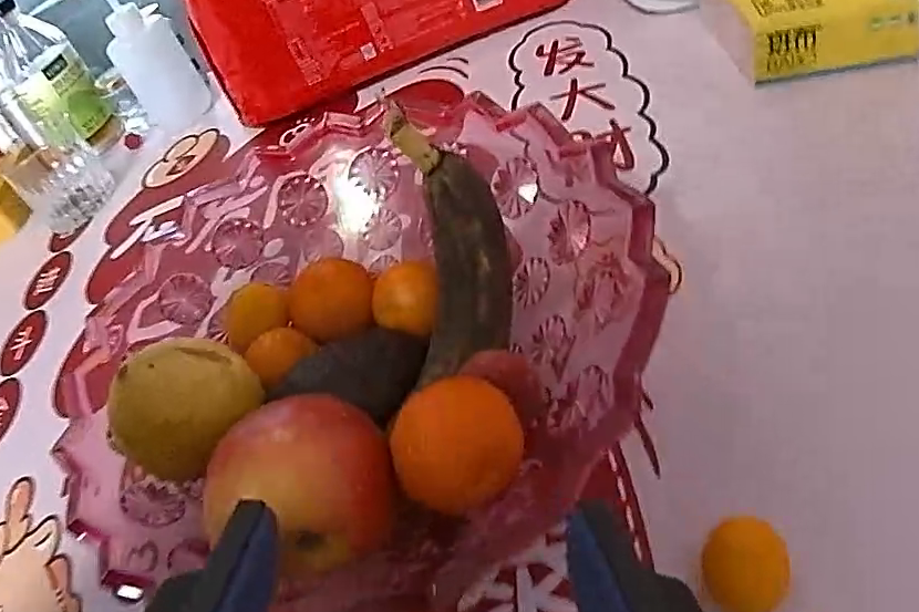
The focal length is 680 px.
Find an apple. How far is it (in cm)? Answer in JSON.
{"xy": [311, 458], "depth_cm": 20.3}
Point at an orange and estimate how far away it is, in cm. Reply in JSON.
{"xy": [460, 434], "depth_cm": 21.3}
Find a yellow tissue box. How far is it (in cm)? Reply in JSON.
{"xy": [828, 9], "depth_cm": 31.7}
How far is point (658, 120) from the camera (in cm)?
37.7
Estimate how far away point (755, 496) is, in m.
0.234
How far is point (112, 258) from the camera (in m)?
0.494
